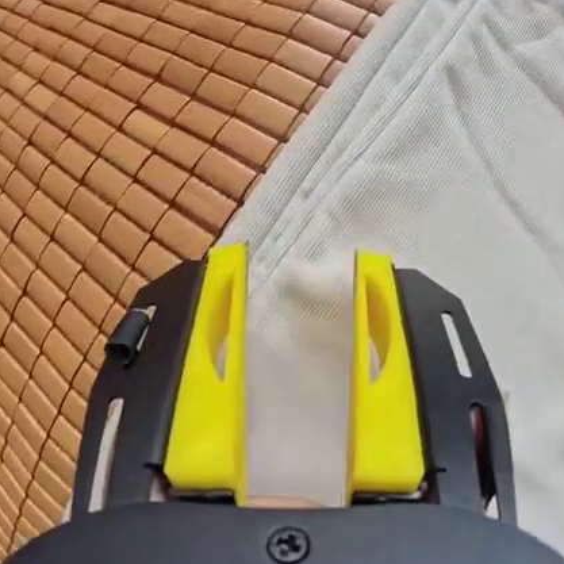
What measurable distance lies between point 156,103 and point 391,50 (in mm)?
173

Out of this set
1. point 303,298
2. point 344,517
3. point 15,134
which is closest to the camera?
point 344,517

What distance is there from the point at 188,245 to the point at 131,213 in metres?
0.051

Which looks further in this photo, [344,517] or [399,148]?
[399,148]

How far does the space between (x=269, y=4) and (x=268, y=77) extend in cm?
7.1

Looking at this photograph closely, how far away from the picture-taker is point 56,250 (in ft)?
0.844

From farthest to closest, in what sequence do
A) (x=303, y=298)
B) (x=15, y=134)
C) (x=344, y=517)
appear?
(x=15, y=134), (x=303, y=298), (x=344, y=517)

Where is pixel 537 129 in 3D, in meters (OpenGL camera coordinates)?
(0.170, 0.099, -0.204)

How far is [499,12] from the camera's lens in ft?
0.687

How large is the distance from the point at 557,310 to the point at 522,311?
2.6 centimetres

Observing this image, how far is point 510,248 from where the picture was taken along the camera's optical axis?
0.203m

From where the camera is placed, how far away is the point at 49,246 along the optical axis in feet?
0.849

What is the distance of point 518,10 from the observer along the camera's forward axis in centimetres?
20.8

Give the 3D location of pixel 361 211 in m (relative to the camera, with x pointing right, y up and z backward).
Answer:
(0.047, 0.041, -0.216)

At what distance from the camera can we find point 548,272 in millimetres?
199

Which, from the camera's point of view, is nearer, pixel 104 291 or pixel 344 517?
pixel 344 517

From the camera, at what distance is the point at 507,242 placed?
0.668 feet

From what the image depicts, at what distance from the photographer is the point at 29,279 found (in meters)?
0.261

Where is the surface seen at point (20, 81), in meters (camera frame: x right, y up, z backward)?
(-0.251, 0.181, -0.279)

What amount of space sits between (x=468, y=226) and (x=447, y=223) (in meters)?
0.014

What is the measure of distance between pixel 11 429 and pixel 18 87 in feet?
0.994

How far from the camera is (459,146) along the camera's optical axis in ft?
0.693
